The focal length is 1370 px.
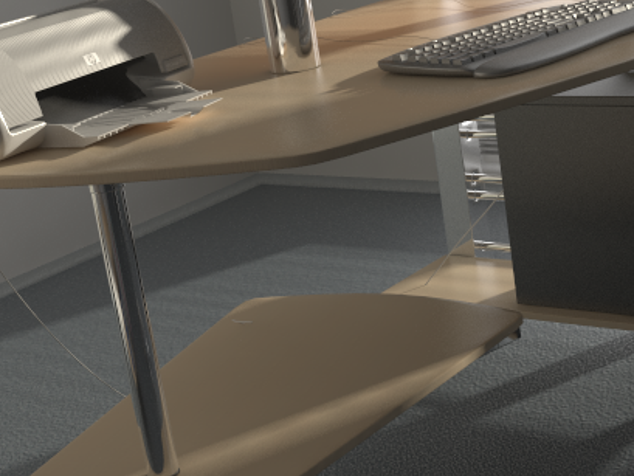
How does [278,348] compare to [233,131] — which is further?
[278,348]

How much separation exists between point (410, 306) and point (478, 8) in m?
0.56

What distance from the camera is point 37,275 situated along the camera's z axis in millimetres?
3856

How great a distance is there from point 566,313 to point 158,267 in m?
1.50

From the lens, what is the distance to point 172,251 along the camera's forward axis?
3930 mm

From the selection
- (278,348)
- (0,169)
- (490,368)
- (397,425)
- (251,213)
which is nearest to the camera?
(0,169)

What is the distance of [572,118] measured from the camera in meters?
2.49

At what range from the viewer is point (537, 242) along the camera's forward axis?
262 cm

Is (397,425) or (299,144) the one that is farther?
(397,425)

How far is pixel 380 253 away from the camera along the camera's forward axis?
11.9 ft

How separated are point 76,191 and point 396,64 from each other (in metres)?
2.17

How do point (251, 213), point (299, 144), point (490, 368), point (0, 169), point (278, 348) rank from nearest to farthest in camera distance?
point (299, 144) < point (0, 169) < point (278, 348) < point (490, 368) < point (251, 213)

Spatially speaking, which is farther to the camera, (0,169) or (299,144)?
(0,169)

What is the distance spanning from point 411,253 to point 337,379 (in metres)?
1.49

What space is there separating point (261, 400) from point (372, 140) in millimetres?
600

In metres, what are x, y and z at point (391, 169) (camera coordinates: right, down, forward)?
(0.23, -0.21, 4.21)

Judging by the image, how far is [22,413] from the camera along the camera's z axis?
2.95 meters

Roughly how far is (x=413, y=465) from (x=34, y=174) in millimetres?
1001

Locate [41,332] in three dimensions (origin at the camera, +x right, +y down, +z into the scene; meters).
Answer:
(-0.67, 0.23, 3.43)

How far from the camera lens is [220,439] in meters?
1.97

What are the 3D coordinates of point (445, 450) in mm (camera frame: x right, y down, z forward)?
(229, 377, 2453)

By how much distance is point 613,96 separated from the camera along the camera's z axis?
2.42m

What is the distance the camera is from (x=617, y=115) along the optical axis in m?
2.43
